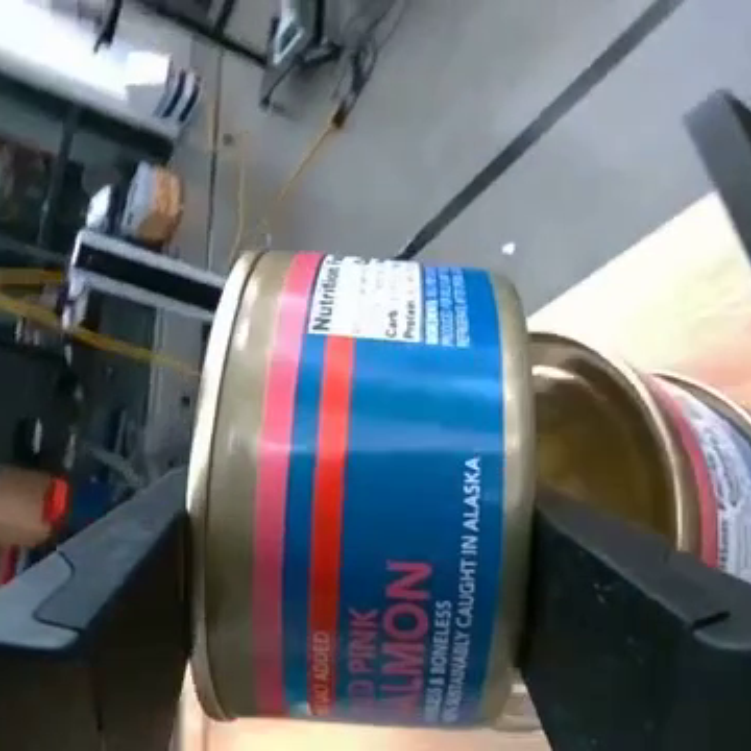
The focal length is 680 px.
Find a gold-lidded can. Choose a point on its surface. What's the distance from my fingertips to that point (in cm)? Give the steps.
Where the fingertips would meet: at (351, 490), depth: about 10.9 cm
Gold-lidded can: at (364, 451), depth: about 8.5 cm
Ahead = object depth - fingertip depth = 8.5 - 10.9 = -2.4 cm
Right of the fingertips: about -0.1 cm
Down from the fingertips: about -0.9 cm
Distance = sqrt(ahead^2 + right^2 + down^2) = sqrt((-2.4)^2 + (-0.1)^2 + (-0.9)^2) = 2.6 cm
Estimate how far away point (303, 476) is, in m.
0.09
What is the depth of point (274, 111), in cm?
357.3
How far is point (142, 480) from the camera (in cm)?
331.5
